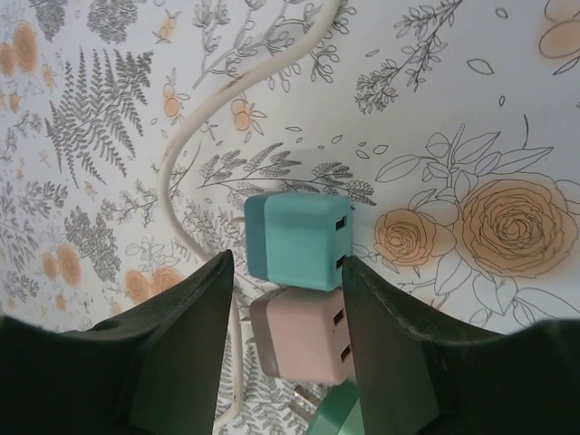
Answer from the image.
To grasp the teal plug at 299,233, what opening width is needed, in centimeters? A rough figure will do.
Close to 5cm.
